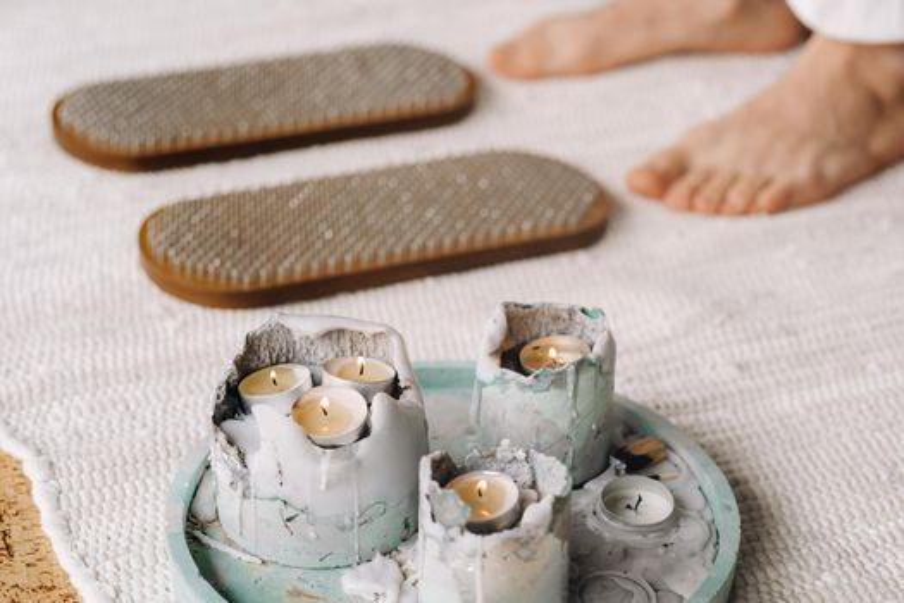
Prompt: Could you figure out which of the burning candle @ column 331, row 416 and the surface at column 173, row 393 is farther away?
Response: The surface at column 173, row 393 is deeper.

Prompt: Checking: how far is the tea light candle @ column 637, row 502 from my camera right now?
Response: Somewhere near 43.8 inches.

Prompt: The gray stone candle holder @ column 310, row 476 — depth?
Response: I'd say 41.1 inches.

